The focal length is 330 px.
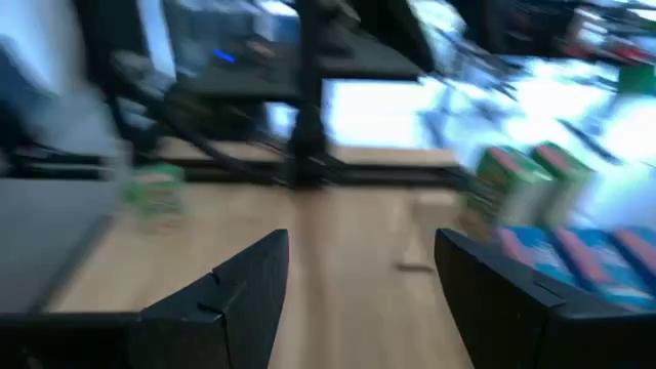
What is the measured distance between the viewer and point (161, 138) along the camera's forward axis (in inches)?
32.74

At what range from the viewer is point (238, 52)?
1232mm

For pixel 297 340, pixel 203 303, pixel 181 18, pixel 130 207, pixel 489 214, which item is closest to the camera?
pixel 203 303

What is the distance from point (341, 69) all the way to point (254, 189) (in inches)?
19.62

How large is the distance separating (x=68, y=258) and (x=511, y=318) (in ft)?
2.225

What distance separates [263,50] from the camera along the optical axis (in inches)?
50.29

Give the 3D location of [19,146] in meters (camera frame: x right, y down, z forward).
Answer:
(-0.660, -0.082, 0.690)

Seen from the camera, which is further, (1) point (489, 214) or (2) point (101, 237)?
(2) point (101, 237)

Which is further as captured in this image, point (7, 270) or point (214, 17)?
point (214, 17)

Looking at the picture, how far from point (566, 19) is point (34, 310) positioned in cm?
264.0

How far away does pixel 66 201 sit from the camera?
647 mm

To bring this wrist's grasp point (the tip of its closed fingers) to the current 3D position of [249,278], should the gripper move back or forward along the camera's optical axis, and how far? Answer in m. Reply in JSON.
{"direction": "back", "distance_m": 0.037}

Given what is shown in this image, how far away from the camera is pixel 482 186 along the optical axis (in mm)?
389

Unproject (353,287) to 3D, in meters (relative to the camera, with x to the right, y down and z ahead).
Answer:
(0.030, 0.166, 0.540)

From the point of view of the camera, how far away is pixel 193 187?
0.711m

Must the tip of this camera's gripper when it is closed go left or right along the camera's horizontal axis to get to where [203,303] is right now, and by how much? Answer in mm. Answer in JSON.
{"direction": "left", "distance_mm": 35}

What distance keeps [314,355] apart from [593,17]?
9.520 ft

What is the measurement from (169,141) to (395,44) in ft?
2.387

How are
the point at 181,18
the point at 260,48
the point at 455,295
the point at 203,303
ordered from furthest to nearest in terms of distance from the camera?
the point at 181,18 > the point at 260,48 > the point at 455,295 > the point at 203,303

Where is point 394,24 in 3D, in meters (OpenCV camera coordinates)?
(0.043, -0.119, 0.243)

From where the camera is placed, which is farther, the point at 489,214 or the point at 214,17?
the point at 214,17

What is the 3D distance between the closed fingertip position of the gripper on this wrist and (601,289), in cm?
22.5

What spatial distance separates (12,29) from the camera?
7.369 ft

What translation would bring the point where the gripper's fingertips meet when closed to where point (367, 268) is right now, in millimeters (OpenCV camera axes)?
(46, 124, 466)

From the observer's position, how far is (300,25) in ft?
1.736

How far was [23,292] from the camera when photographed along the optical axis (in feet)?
1.601

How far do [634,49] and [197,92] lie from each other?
115.30 inches
